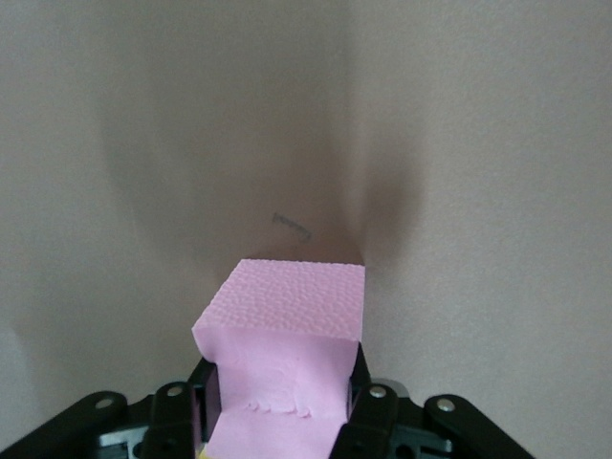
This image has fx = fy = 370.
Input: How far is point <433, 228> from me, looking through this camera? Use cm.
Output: Its depth is about 16.4 cm.
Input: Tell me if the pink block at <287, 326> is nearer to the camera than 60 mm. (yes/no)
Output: No
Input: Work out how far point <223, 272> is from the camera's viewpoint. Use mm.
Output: It's roughly 188 mm from the lens.
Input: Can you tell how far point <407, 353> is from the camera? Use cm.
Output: I'd say 18.5 cm.
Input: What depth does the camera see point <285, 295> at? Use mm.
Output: Roughly 146 mm.
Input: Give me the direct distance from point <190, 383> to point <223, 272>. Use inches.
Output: Looks like 2.9 in.
